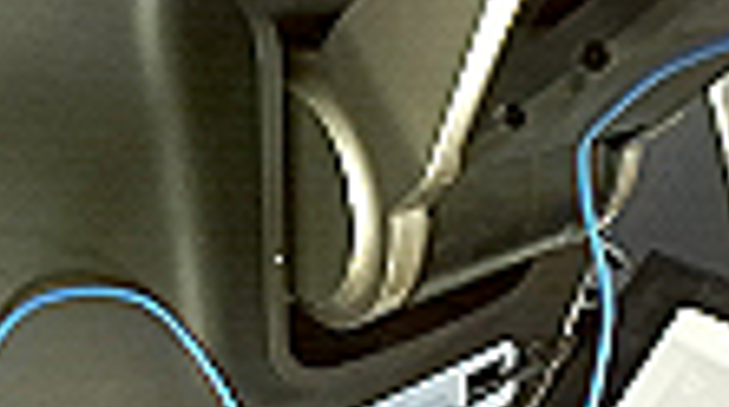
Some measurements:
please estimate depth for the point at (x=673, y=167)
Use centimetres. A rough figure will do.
Estimated at 135 cm.
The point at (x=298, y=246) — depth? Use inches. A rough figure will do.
Looks like 11 in.
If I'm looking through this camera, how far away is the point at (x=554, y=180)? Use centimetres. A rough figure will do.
The depth is 28 cm.
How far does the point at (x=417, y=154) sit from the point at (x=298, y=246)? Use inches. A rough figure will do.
About 3 in, straight-line.
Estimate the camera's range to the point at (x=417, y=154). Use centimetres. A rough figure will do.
About 21 cm from the camera.
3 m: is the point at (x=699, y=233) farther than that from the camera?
Nope.
